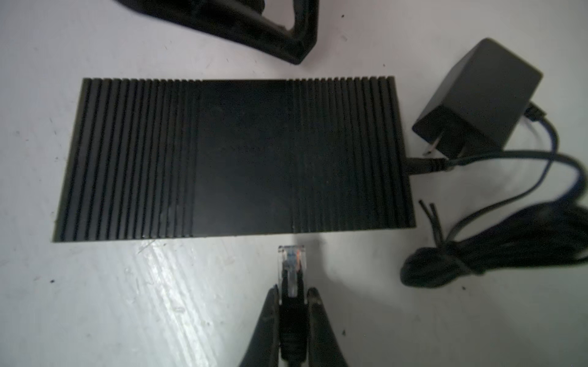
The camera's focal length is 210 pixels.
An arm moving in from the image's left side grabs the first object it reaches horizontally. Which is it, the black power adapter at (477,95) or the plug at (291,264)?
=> the plug
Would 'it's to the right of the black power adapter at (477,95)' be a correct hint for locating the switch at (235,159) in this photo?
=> no
